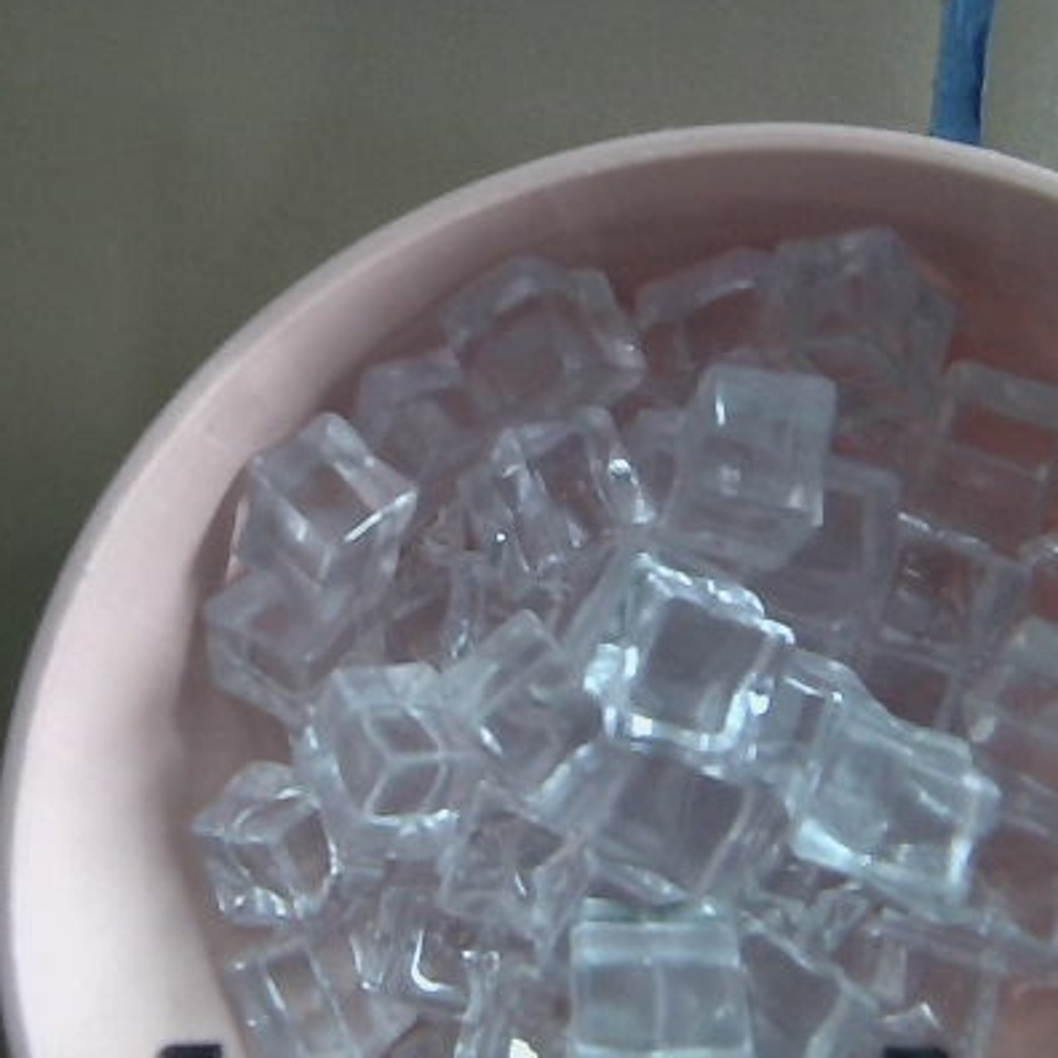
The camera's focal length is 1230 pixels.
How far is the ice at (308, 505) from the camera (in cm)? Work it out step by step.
Physical span: about 3.1 cm
Edge pixels: (256, 456), (389, 580)
Apparent span = sqrt((389 - 256)^2 + (580 - 456)^2) = 182 px
Depth = focal length * physical span / apparent span = 1230 * 3.1 / 182 = 21.0 cm
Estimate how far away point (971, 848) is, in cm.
16.8
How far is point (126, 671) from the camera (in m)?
0.186
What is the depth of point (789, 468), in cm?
18.1
